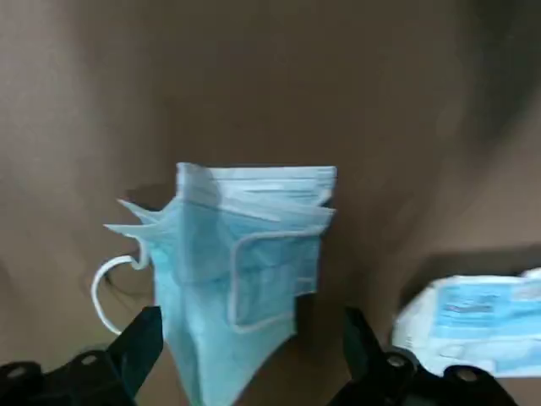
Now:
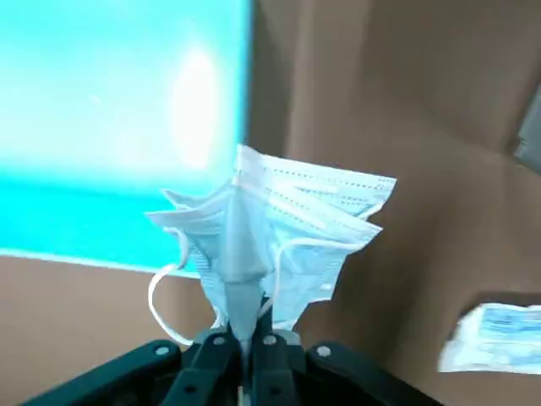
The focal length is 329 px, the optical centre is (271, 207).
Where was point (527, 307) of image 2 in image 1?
[519, 275]
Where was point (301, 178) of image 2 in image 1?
moved
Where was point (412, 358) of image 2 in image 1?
[333, 379]
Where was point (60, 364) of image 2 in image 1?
out of view
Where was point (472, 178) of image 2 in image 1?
out of view
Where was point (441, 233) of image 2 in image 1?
[324, 137]
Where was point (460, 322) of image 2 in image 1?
[401, 316]
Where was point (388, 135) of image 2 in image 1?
out of view
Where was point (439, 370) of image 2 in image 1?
hidden
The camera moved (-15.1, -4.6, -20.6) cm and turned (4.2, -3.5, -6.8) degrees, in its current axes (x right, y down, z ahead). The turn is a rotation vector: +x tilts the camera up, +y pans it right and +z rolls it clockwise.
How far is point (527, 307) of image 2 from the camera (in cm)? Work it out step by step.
Match in image 1: (519, 275)
Lens distortion: small
With the camera's turn undone = (519, 275) rotated by (-4.2, 3.5, 6.8) degrees = (546, 337)
Disparity in y = 337 - 307 = 30 px
Pixels from centre = 337 - 207 = 130 px
Depth = (focal length * move down - pixels from centre * move ahead) / disparity = (329 * (-4.6) - 130 * (-20.6)) / 30 = (-1513.4 - (-2678)) / 30 = 1164.6 / 30 = 38.8 cm
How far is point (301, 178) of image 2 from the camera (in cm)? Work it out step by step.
Match in image 1: it moved, so can't triangulate
Estimated depth ≈ 15.0 cm
